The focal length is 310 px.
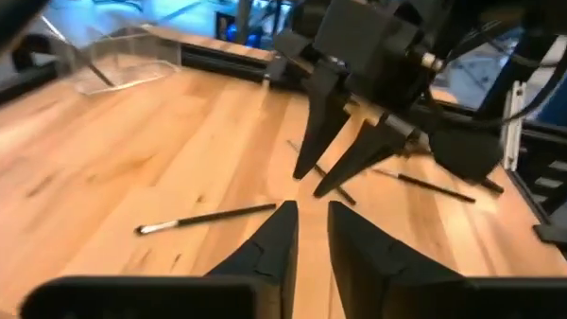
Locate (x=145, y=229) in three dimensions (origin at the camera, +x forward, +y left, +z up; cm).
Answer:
(28.9, 13.1, -6.6)

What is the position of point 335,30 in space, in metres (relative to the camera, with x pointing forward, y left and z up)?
(0.170, -0.029, 0.071)

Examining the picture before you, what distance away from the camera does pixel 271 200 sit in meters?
0.348

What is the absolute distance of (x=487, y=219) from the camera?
381mm

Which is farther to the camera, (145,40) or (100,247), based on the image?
(145,40)

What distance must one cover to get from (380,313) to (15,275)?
0.292m

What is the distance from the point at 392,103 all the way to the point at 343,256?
149 mm

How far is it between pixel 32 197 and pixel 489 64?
3.901 m

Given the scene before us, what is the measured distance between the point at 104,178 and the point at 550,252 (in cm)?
51.5

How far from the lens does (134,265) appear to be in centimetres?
25.9

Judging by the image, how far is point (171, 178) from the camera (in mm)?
348

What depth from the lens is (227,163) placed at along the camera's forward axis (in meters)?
0.386

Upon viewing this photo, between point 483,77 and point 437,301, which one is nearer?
point 437,301

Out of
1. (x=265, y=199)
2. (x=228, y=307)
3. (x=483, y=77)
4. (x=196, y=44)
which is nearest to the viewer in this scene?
(x=228, y=307)

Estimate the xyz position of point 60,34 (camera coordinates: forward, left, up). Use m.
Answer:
(0.425, 0.310, 0.173)

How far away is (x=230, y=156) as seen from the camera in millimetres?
397

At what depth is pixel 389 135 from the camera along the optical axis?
20.4 centimetres

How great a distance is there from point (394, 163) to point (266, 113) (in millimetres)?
215

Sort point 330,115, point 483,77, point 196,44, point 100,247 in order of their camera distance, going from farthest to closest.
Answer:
point 483,77
point 196,44
point 100,247
point 330,115

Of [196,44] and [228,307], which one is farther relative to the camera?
[196,44]

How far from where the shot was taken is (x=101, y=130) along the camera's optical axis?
39.6cm

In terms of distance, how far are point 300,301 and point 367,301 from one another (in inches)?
8.16

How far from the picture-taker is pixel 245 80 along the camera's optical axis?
586 millimetres
